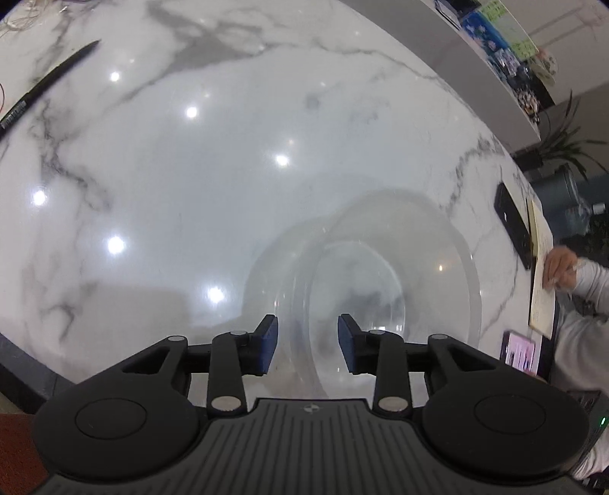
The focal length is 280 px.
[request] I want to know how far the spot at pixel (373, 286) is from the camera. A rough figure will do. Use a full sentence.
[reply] The distance from the camera to the spot at pixel (373, 286) is 232 millimetres.
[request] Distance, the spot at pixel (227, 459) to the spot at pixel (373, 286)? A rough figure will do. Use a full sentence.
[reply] From the spot at pixel (227, 459) to the spot at pixel (373, 286) it is 202 millimetres.
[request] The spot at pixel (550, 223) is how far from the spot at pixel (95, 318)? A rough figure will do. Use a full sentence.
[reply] Between the spot at pixel (95, 318) and the spot at pixel (550, 223), the distance is 2185 millimetres.
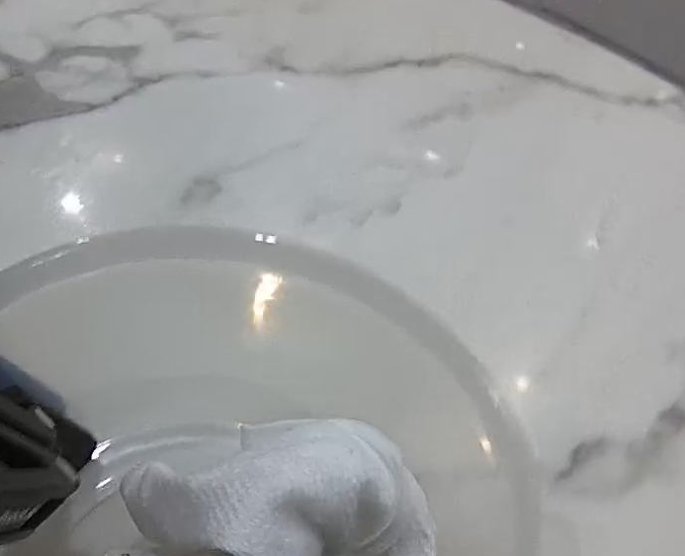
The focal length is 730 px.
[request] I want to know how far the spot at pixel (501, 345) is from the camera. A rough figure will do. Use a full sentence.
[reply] The distance from the camera to the spot at pixel (501, 345) is 282 millimetres.
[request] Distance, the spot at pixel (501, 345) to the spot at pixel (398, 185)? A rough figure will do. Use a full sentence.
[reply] From the spot at pixel (501, 345) to the spot at pixel (398, 185) it is 91 millimetres.
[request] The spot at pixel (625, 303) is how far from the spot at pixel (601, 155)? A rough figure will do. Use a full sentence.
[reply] Between the spot at pixel (601, 155) and the spot at pixel (625, 303), the distance is 104 millimetres.
